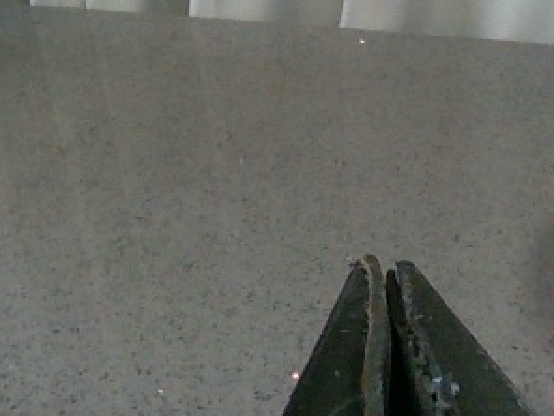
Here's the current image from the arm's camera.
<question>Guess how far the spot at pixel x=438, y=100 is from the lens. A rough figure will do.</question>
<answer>62 cm.</answer>
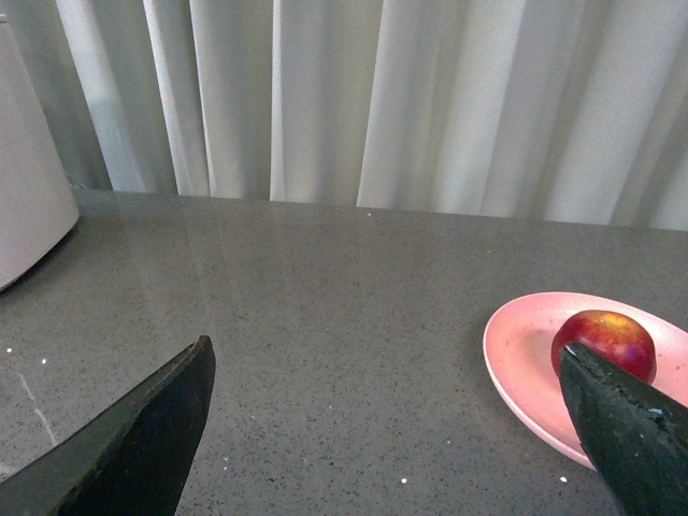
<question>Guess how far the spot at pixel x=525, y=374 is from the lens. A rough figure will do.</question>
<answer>41 cm.</answer>
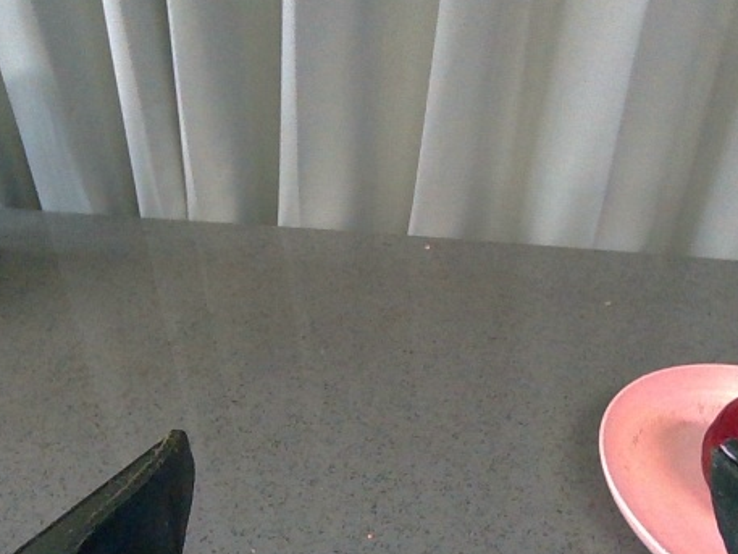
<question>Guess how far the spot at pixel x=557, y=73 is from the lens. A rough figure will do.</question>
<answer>65 cm.</answer>
